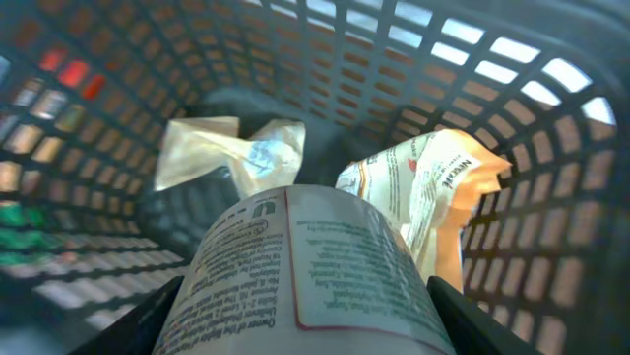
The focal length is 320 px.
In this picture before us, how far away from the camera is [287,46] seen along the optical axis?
323mm

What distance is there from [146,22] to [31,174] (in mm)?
172

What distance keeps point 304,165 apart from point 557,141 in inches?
10.38

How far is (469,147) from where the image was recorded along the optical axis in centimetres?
24.7

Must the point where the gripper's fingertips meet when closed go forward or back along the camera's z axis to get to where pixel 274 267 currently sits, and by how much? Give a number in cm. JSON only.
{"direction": "back", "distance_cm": 2.8}

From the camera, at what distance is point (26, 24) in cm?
22.9

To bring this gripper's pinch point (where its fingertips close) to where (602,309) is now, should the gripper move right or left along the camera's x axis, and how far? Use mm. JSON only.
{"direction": "right", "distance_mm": 135}

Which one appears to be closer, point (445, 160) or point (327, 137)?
point (445, 160)

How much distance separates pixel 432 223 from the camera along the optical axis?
24.5 cm

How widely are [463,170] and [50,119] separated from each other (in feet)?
1.14

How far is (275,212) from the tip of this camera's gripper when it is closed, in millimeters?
30

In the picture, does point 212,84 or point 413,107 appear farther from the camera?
point 212,84

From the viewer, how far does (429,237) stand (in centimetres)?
24.0

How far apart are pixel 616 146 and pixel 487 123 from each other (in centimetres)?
10.3

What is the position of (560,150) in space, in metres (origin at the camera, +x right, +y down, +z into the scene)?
(0.173, -0.018, 0.220)

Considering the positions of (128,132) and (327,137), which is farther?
(327,137)

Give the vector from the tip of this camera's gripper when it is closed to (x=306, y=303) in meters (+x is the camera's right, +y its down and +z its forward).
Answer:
(-0.001, -0.012, -0.036)

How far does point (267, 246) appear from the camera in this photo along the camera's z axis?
0.07m

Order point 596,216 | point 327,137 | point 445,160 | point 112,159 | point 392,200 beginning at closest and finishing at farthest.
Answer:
point 596,216 < point 445,160 < point 392,200 < point 112,159 < point 327,137

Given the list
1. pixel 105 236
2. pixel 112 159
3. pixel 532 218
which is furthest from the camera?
pixel 112 159

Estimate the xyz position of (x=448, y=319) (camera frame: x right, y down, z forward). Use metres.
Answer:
(0.030, 0.032, 0.071)

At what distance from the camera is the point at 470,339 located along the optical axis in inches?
2.44

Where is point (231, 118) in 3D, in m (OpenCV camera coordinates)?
(-0.098, -0.070, 0.390)

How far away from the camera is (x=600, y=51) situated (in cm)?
18.6

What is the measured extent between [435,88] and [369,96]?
0.235 feet

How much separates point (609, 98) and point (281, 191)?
0.714 feet

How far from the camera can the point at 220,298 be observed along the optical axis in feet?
0.21
